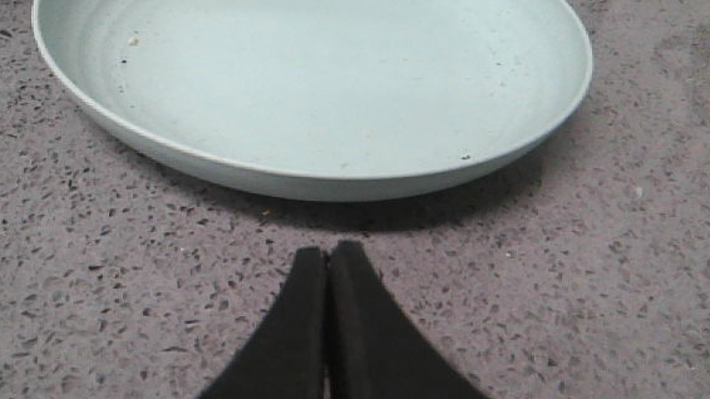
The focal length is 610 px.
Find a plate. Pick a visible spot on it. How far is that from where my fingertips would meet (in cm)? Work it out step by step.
Where the fingertips would meet: pixel (336, 291), depth ≈ 11.7 cm
Plate: pixel (295, 50), depth ≈ 25.1 cm
Ahead = object depth − fingertip depth = 25.1 − 11.7 = 13.4 cm
Right of the fingertips ≈ -1.6 cm
Down from the fingertips ≈ -6.2 cm
Straight-line distance = √(ahead² + right² + down²) = √(13.4² + (-1.6)² + (-6.2)²) = 14.9 cm
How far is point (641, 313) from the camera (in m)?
0.170
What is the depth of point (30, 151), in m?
0.196
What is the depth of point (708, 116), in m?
0.251
